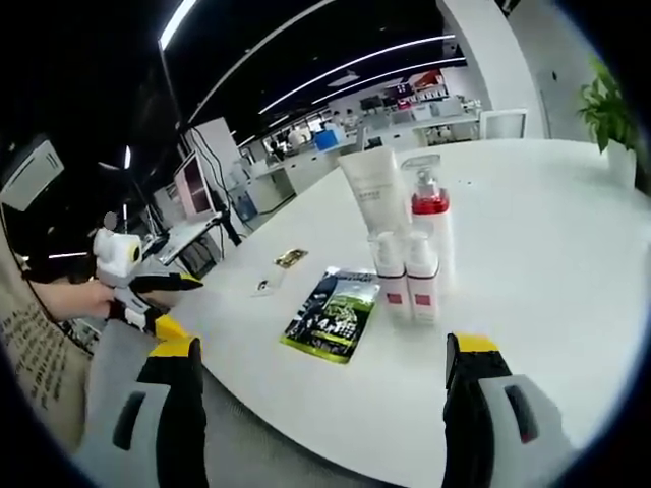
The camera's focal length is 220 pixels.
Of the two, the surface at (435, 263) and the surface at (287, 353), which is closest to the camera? It's the surface at (435, 263).
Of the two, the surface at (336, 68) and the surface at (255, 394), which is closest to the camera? It's the surface at (255, 394).
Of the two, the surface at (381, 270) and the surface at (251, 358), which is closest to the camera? It's the surface at (381, 270).
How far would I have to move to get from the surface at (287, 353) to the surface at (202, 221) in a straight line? 64.2 cm
